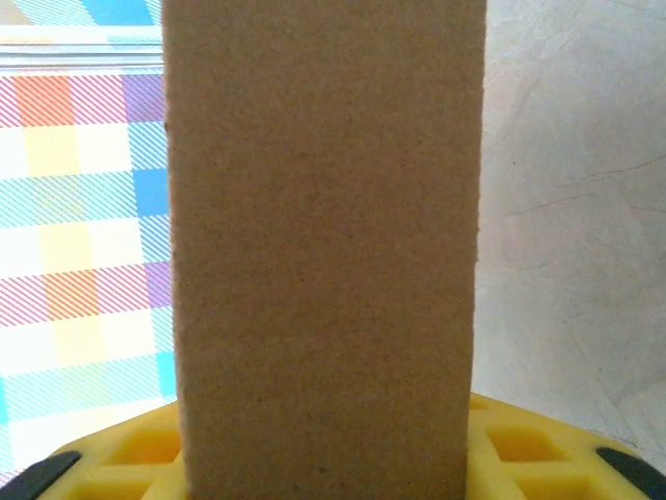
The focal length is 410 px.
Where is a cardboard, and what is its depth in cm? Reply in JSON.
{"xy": [325, 119], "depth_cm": 5.3}
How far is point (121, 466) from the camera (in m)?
0.06
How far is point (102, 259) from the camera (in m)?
0.75
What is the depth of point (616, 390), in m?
0.18
